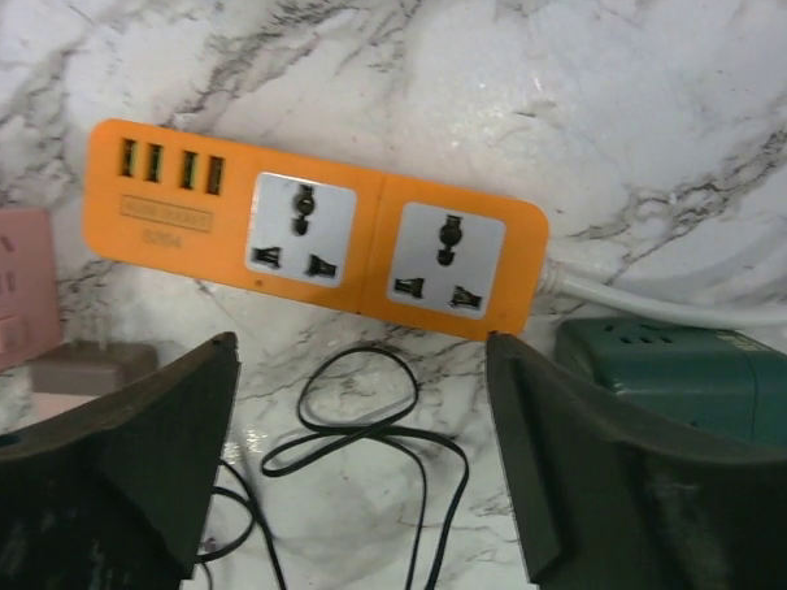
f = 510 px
[request] From the camera's view, which way should the pink square adapter be slid if it is meant to get closer to the orange power strip sideways: left or right?
A) left
B) right
[reply] B
[request] Passing an item from the spot of the pink square adapter to the spot of the orange power strip, which image direction does it move: left or right?
A) right
B) left
[reply] A
